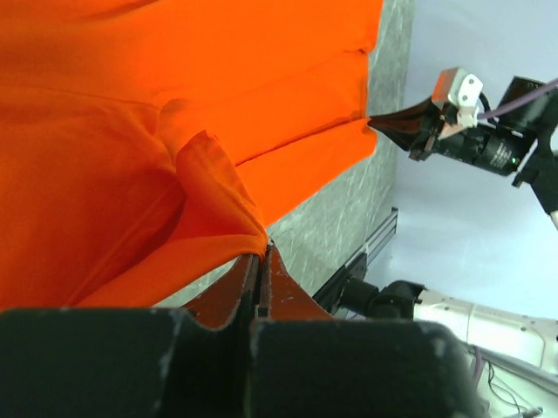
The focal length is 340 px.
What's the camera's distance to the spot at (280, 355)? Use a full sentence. The spot at (280, 355) appears at a camera distance of 3.1 centimeters.
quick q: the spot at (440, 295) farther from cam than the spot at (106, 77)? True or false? True
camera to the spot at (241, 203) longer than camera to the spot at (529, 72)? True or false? False
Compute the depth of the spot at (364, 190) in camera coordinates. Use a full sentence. The camera is separated from the spot at (364, 190) by 64.7 centimeters.
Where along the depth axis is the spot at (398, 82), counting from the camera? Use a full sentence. The camera is separated from the spot at (398, 82) by 64.7 centimeters.
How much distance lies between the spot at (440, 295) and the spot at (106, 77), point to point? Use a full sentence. A string stretched from the spot at (440, 295) to the spot at (106, 77) would measure 56.7 centimeters.
